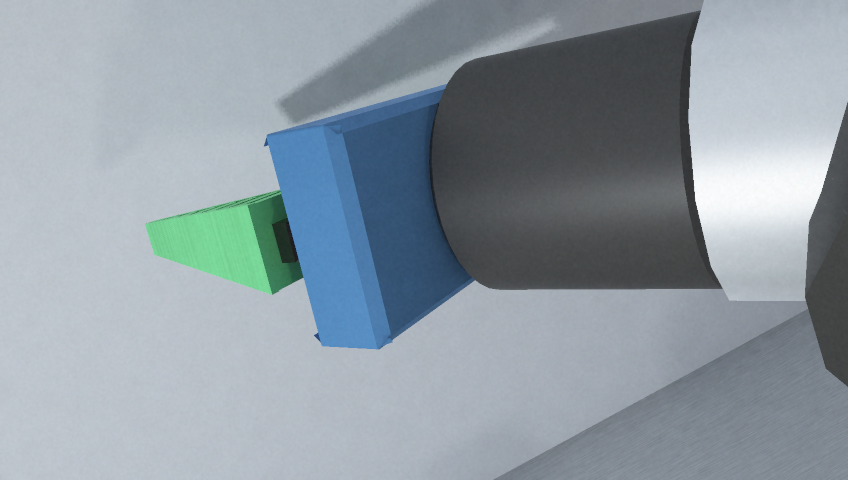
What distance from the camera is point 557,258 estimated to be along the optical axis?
0.631 ft

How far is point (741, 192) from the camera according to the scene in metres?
0.154

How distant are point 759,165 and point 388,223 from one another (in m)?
0.086

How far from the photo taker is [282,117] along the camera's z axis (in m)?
0.321

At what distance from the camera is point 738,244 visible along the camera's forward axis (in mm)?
161

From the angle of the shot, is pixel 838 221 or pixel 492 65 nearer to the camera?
pixel 838 221

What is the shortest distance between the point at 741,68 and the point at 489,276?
0.285ft

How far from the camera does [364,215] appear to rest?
0.182 meters

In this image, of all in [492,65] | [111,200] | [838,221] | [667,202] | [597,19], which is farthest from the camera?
[597,19]

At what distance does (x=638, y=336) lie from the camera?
513mm

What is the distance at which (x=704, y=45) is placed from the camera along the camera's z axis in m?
0.161

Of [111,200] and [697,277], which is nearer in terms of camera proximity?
[697,277]

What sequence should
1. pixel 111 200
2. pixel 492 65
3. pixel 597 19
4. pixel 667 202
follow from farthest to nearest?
pixel 597 19, pixel 111 200, pixel 492 65, pixel 667 202

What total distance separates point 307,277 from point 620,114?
0.088 meters

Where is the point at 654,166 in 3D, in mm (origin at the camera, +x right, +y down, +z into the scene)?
(51, -16, 167)

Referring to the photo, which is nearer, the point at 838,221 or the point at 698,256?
the point at 838,221

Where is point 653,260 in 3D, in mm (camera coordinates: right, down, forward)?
(55, 5, 179)

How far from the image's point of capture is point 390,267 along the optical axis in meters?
0.189

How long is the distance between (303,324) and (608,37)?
25.2 centimetres

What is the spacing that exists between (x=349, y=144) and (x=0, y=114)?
17.3cm

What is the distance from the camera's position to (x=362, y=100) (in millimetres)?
330

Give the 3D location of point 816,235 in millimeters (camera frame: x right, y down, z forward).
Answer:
(74, -1, 141)

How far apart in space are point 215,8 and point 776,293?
0.220 meters
